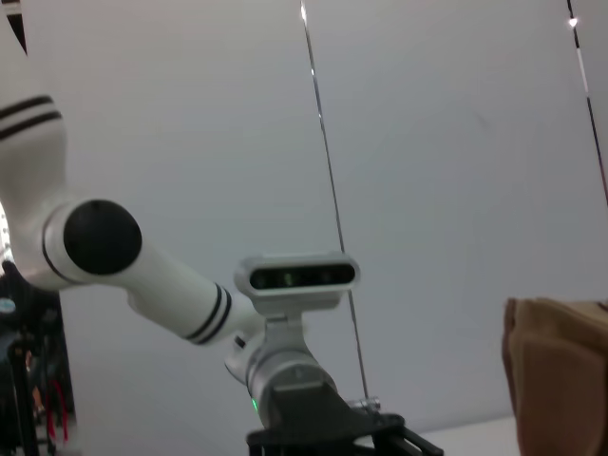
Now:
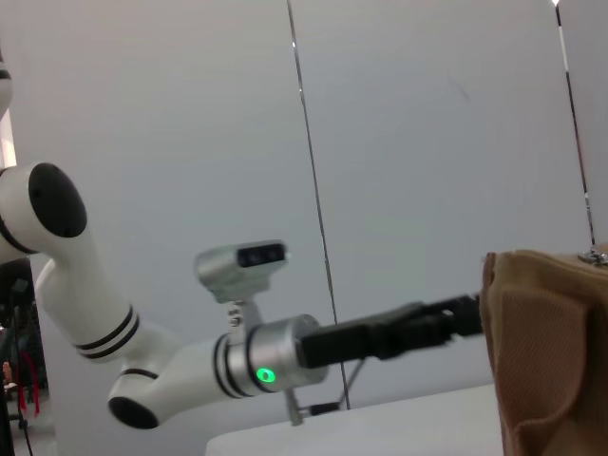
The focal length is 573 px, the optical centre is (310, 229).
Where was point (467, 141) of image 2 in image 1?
[489, 169]
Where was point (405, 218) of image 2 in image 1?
[427, 248]
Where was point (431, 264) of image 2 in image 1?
[455, 294]
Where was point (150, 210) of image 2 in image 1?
[175, 244]
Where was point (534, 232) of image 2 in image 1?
[559, 260]
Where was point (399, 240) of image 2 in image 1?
[422, 270]
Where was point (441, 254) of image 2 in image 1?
[464, 283]
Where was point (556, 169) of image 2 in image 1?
[580, 196]
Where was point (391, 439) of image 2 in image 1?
out of view
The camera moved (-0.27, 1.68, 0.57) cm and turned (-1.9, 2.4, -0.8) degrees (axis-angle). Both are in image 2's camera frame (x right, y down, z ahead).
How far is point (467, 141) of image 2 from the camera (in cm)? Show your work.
In image 1: (489, 169)
Lens distortion: small
Without the rotation = (489, 169) rotated by (1.9, -2.4, 0.8) degrees = (465, 153)
Parallax in y = 153 − 141 = 12 px
Pixels from centre = 153 − 229 = -76 px
Depth = (focal length × move down − pixels from centre × move ahead) ÷ parallax = (573 × 1.68 − (-76) × 0.57) ÷ 12 = (962.64 − (-43.32)) ÷ 12 = 1005.96 ÷ 12 = 83.8 cm
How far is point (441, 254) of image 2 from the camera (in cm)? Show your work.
In image 1: (464, 283)
Lens distortion: small
Without the rotation = (464, 283) rotated by (1.9, -2.4, 0.8) degrees = (438, 265)
Parallax in y = 265 − 254 = 11 px
Pixels from centre = 265 − 229 = 36 px
Depth = (focal length × move down − pixels from centre × move ahead) ÷ parallax = (573 × 1.68 − 36 × 0.57) ÷ 11 = (962.64 − 20.52) ÷ 11 = 942.12 ÷ 11 = 85.6 cm
